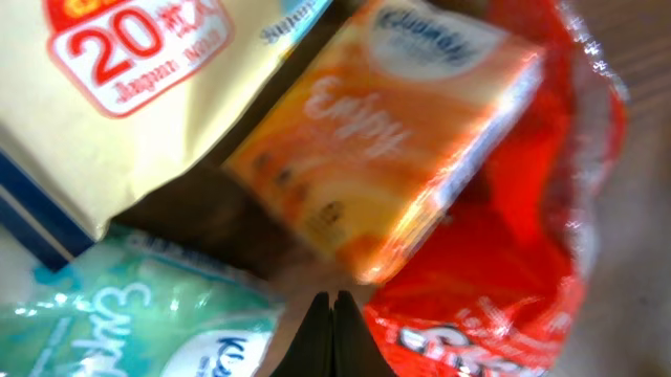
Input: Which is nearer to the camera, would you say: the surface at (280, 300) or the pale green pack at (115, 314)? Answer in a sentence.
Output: It's the pale green pack at (115, 314).
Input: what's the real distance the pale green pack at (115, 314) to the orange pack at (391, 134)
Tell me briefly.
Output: Looks like 81 millimeters.
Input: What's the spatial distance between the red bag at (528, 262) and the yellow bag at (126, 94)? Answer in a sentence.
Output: That's roughly 116 millimeters.
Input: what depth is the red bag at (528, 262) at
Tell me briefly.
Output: Looks like 98 millimeters.
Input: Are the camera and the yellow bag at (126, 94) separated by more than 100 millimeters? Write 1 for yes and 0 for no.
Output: 0
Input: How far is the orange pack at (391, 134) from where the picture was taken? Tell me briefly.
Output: Depth: 85 millimeters.
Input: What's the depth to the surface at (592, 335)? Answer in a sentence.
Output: I'd estimate 197 millimeters.
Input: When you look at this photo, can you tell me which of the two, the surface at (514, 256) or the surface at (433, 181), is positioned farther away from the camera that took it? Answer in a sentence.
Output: The surface at (514, 256) is farther.
